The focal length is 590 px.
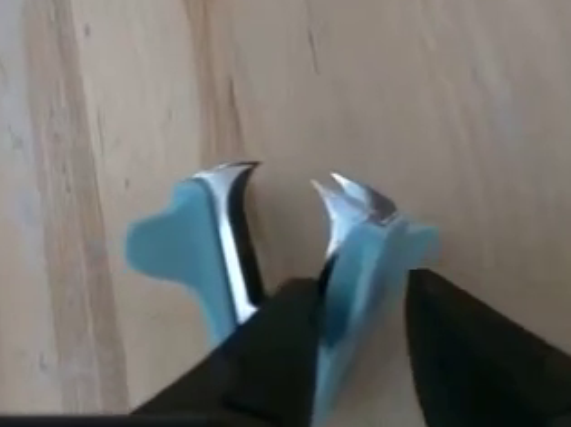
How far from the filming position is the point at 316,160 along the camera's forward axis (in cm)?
13.1

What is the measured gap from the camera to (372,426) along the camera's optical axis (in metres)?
0.121

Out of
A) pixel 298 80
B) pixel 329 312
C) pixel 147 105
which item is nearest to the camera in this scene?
pixel 329 312

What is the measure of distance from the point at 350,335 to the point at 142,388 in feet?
0.229

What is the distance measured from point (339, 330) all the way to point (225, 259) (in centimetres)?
2.7

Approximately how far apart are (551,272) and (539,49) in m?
0.043

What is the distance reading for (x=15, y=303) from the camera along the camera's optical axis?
17.4 cm

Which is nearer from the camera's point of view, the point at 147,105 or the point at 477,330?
the point at 477,330

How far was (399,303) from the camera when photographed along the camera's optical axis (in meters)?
0.117

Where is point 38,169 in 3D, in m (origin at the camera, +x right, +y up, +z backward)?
(-0.072, 0.013, -0.172)

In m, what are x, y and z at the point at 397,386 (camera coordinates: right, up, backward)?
(0.023, -0.035, -0.119)

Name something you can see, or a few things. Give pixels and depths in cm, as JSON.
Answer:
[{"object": "staple remover", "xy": [347, 272], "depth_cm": 10.2}]

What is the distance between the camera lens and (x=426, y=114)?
119mm

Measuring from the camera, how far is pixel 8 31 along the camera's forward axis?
183mm

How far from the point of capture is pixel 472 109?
0.378 ft

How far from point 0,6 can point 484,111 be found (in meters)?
0.155

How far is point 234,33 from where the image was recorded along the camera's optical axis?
0.143 meters

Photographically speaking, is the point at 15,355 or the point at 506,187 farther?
the point at 15,355
